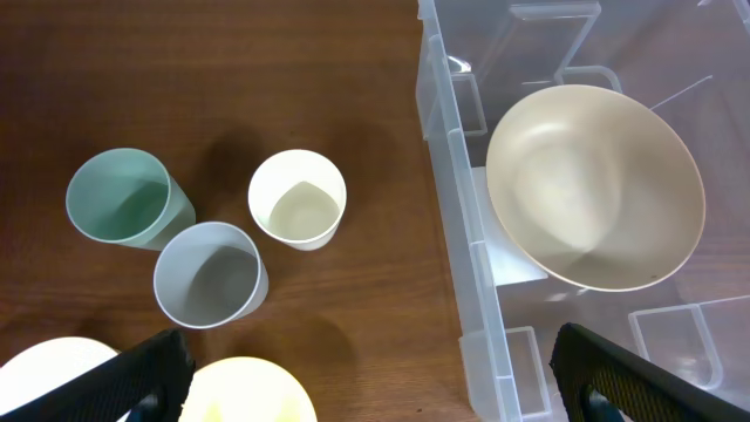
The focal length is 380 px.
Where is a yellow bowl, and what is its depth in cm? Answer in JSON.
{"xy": [598, 197], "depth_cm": 38.2}
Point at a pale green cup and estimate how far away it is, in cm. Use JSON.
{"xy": [129, 205], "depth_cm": 34.9}
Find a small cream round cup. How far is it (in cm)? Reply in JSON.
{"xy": [298, 165], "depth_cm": 32.7}
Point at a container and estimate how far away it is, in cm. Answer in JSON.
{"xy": [660, 50], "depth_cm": 38.9}
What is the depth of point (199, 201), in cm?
37.9
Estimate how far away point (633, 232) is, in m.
0.348
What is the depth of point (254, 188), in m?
0.303
